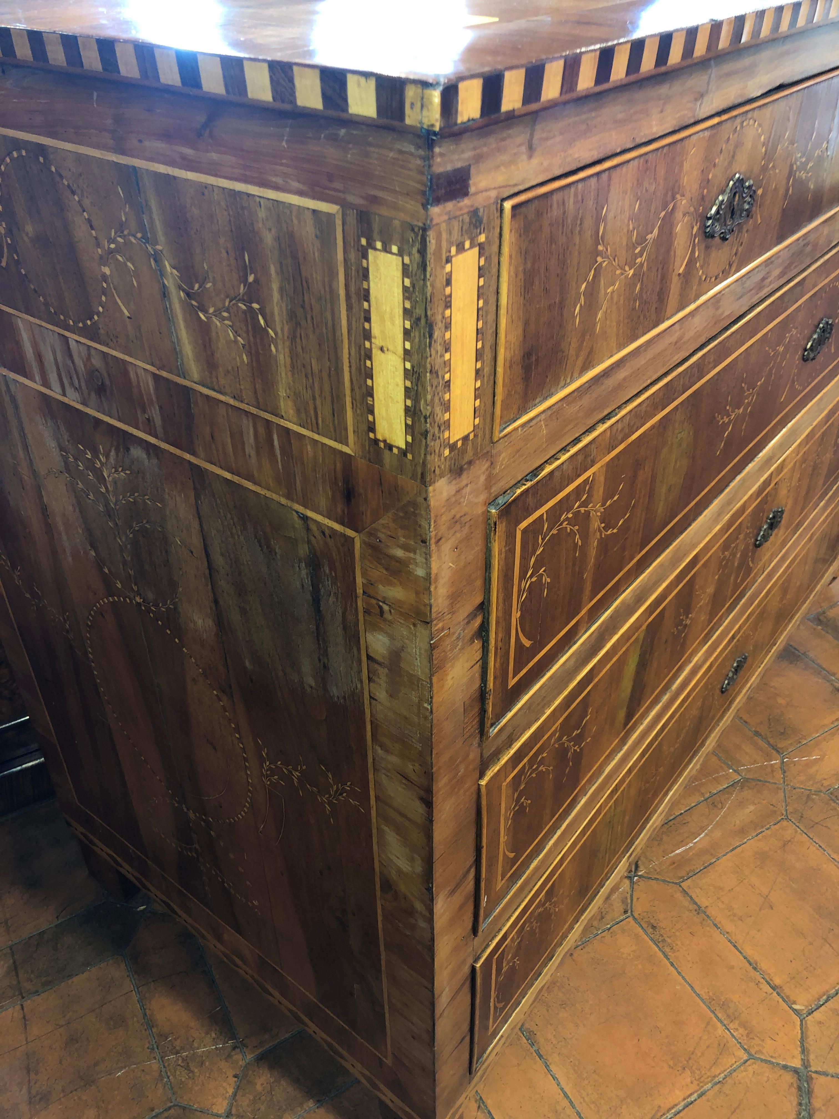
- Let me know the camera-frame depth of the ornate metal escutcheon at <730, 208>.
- about 1041 mm
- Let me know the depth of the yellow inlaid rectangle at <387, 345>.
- about 793 mm
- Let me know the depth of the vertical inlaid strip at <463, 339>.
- about 799 mm
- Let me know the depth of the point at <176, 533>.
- about 1070 mm
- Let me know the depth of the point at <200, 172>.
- about 834 mm
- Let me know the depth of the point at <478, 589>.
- about 939 mm
